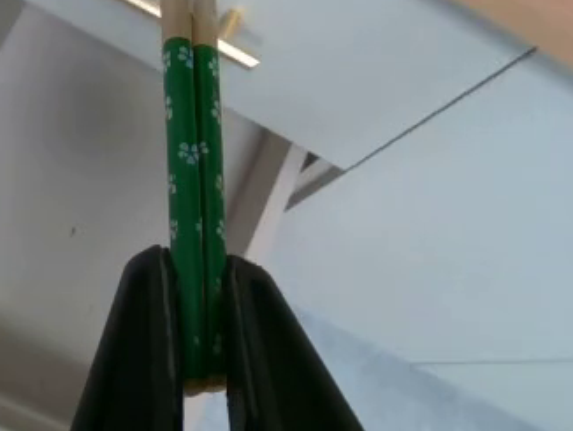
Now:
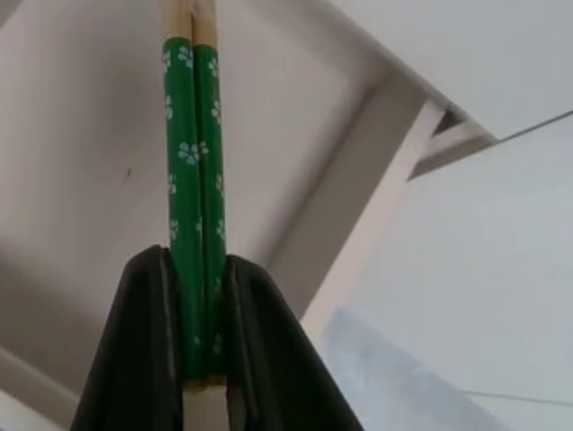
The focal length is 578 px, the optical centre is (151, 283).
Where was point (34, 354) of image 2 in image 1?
[18, 389]
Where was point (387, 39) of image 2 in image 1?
[248, 107]
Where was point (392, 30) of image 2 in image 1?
[249, 101]
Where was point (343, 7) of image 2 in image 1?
hidden
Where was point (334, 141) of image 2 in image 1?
[243, 176]
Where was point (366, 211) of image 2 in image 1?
[256, 239]
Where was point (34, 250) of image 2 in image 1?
[6, 305]
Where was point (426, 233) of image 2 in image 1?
[336, 237]
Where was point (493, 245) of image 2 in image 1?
[389, 241]
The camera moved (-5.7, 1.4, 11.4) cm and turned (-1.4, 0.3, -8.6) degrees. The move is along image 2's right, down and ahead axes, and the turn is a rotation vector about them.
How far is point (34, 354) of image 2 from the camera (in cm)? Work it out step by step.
Same point in image 1: (18, 389)
Lens distortion: small
Corrected for the turn = (18, 389) rotated by (1.4, -0.3, 8.6) degrees = (2, 353)
Shift in x = 2 - 34 = -32 px
Pixels from centre = 2 - 151 = -149 px
Depth = (focal length * move right - pixels from centre * move ahead) / shift = (578 * (-5.7) - (-149) * 11.4) / (-32) = (-3294.6 - (-1698.6)) / (-32) = -1596 / (-32) = 49.9 cm
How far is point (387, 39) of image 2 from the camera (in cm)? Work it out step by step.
Same point in image 1: (248, 107)
Lens distortion: small
Corrected for the turn = (248, 107) rotated by (1.4, -0.3, 8.6) degrees = (272, 108)
Shift in x = 272 - 387 = -115 px
Pixels from centre = 272 - 151 = 121 px
Depth = (focal length * move right - pixels from centre * move ahead) / shift = (578 * (-5.7) - 121 * 11.4) / (-115) = (-3294.6 - 1379.4) / (-115) = -4674 / (-115) = 40.6 cm
